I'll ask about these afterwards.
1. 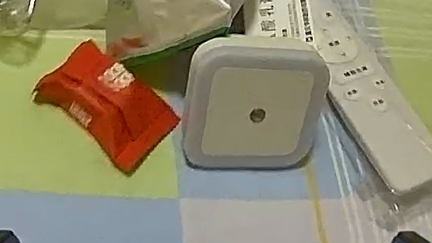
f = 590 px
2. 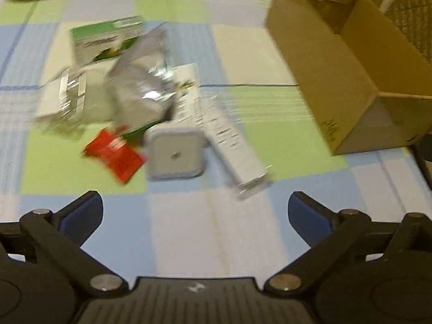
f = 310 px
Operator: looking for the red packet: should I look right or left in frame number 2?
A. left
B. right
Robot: A
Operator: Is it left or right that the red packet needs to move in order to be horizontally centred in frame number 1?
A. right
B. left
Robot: A
